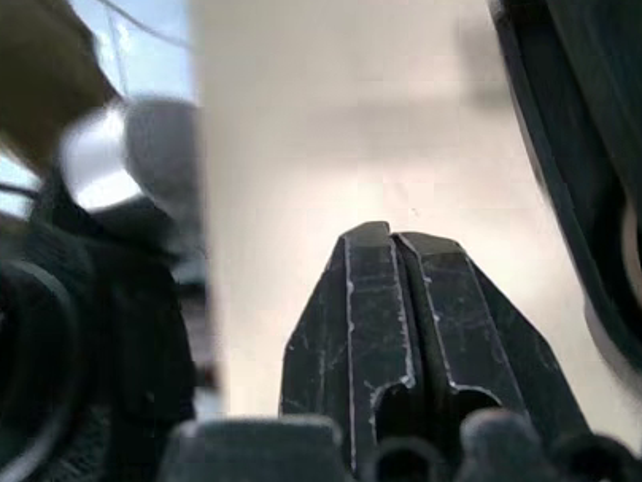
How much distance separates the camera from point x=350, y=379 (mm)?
63
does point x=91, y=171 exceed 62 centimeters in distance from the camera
no
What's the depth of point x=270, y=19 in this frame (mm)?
187
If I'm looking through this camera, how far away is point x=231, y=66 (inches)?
7.1
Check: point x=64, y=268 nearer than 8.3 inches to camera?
no
